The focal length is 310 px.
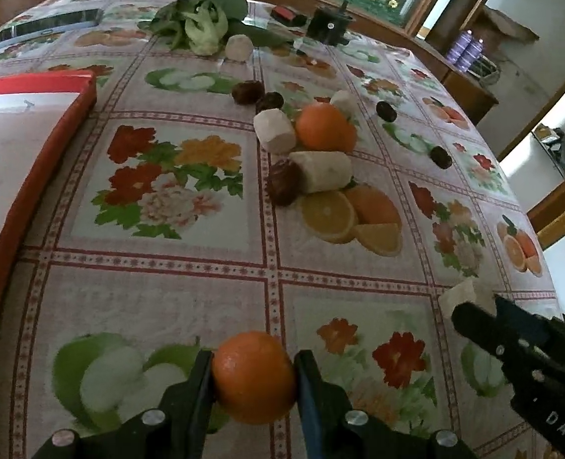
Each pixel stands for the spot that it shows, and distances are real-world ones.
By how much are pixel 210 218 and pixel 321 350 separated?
9.3cm

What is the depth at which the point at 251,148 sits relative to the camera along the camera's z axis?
212 millimetres

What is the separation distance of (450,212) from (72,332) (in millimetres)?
309

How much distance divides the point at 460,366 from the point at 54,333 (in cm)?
24.4

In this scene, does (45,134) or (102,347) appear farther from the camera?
(45,134)

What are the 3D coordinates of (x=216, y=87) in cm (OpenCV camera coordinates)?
(-5.5, -12.8, 24.7)

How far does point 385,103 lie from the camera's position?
31.5cm

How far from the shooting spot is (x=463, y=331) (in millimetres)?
145

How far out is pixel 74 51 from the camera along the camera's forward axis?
23.9 centimetres

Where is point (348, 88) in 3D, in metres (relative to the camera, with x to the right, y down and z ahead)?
(0.083, -0.175, 0.342)

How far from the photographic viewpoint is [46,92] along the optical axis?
0.562ft

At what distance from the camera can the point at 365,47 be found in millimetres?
494

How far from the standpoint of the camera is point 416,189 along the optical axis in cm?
26.3

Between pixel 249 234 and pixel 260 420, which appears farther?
pixel 249 234

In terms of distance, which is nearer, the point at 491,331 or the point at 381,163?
the point at 491,331

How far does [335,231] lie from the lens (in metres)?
0.194

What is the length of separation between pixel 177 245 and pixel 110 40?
301mm
